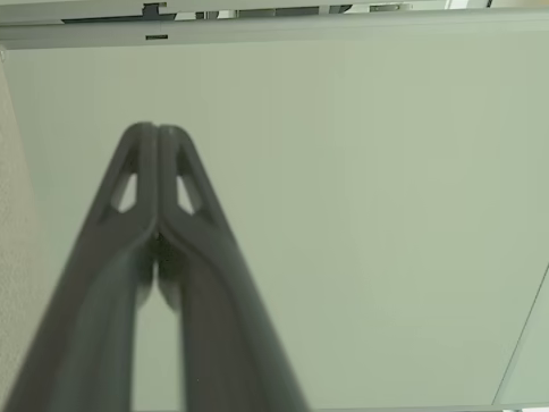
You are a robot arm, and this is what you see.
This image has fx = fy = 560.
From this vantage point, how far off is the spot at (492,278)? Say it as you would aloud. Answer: One hundred thirty-two centimetres
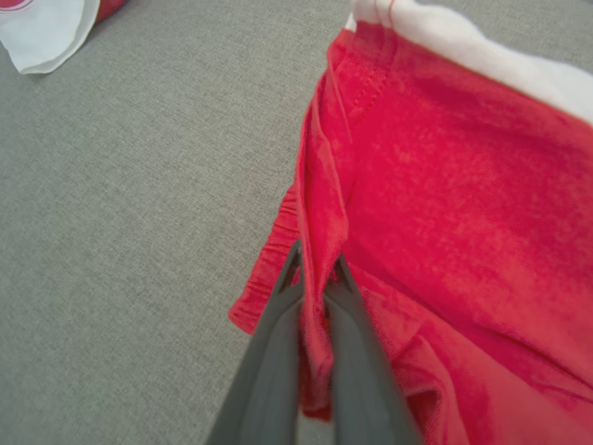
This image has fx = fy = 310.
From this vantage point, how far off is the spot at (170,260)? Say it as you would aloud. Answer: Sixteen centimetres
